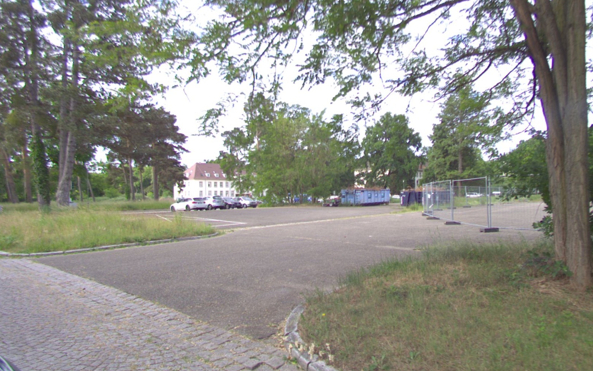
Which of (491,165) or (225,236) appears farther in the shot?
(225,236)

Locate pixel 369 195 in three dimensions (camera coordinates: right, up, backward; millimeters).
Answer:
(7835, -1024, -40105)

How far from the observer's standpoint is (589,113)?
4.28 meters

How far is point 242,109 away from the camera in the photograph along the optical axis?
5.33 m

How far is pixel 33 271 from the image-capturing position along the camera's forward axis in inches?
341

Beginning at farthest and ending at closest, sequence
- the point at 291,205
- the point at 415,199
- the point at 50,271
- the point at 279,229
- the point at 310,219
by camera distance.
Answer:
the point at 291,205 → the point at 415,199 → the point at 310,219 → the point at 279,229 → the point at 50,271

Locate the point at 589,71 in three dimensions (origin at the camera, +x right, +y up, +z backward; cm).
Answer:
(345, 130, -429)

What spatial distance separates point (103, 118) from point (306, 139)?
21.2m

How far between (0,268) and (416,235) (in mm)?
11867

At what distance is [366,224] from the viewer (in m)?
19.5

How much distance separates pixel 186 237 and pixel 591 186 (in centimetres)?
1248

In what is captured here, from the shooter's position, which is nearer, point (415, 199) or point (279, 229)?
point (279, 229)

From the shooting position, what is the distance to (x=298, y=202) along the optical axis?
4193cm

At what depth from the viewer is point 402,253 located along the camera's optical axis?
951 centimetres

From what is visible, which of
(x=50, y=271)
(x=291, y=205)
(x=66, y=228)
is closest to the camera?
(x=50, y=271)

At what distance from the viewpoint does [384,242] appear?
460 inches

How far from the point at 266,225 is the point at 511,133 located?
13.7 meters

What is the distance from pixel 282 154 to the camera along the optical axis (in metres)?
44.8

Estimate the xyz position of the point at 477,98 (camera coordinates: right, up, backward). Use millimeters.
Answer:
(4044, 1885, -8264)

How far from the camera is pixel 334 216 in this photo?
88.3 ft

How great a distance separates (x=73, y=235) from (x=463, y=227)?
47.4 ft

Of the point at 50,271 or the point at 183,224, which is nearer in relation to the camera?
the point at 50,271

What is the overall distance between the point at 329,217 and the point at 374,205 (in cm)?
1618
